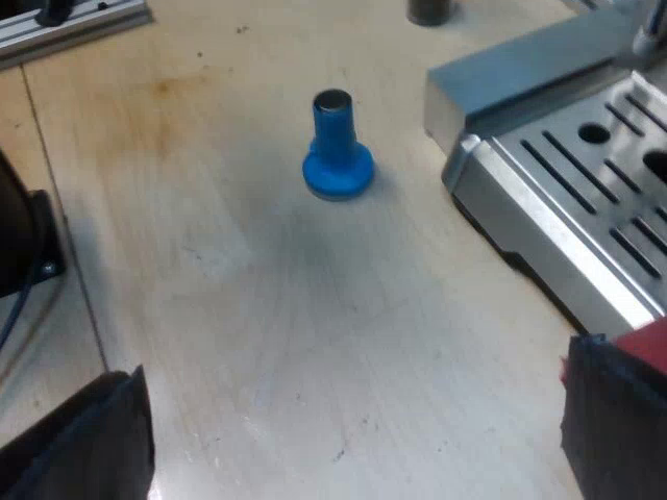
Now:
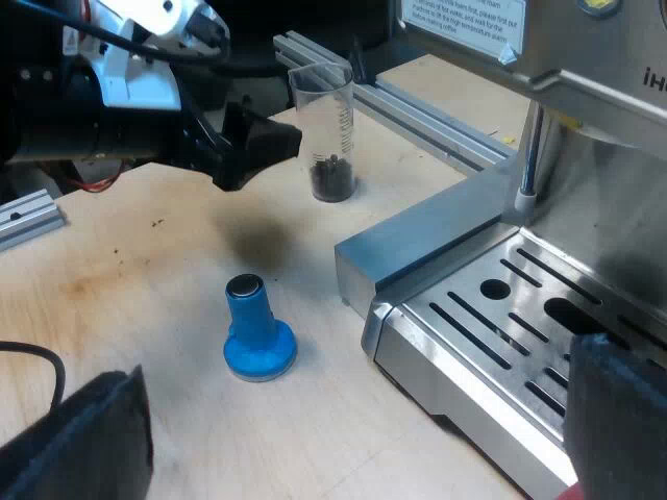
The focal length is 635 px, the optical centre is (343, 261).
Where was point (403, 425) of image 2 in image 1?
[472, 259]
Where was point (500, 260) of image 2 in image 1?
[604, 105]
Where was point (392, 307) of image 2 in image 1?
[480, 140]
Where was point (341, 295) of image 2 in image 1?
[424, 126]
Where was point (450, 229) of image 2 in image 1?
[555, 66]
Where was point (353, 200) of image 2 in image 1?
[449, 26]
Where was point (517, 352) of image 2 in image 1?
[606, 199]
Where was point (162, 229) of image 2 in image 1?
[246, 37]
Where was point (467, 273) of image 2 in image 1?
[566, 114]
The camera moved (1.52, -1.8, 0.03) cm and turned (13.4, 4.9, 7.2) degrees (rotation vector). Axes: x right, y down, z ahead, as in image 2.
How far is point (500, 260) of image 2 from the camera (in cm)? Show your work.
Match in image 1: (604, 105)
Lens distortion: small
Without the rotation = (604, 105) rotated by (-13.4, -4.9, -7.2) degrees = (524, 233)
Disparity in y = 233 − 260 = -27 px
Pixels from centre = 233 − 261 = -28 px
Depth = (focal length × move down − pixels from centre × move ahead) ÷ disparity = (635 × (-1.8) − (-28) × 0.03) ÷ (-27) = (-1143 − (-0.84)) ÷ (-27) = -1142.16 ÷ (-27) = 42.3 cm
